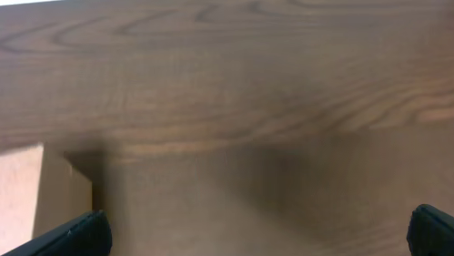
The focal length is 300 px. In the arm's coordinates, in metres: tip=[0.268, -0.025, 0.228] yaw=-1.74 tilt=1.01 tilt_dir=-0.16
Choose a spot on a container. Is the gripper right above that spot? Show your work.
Container: pixel (7, 208)
Spot straight below the gripper: below the picture
Gap right in the picture ≈ -0.199 m
Gap up in the picture ≈ 0.049 m
Picture right, in the arm's axes = (cos(yaw), sin(yaw)) = (cos(-1.74), sin(-1.74)) = (-0.168, -0.986)
Picture up, in the arm's axes = (-sin(yaw), cos(yaw)) = (0.986, -0.168)
Move = gap right × picture right + gap up × picture up = -0.199 × (-0.168, -0.986) + 0.049 × (0.986, -0.168) = (0.082, 0.188) m
Target = tip + move = (0.268, -0.025) + (0.082, 0.188) = (0.350, 0.163) m
Distance to move = √(0.082² + 0.188²) = 0.205 m
Lined up (within 0.02 m)? 0.205 ≥ 0.02, so no
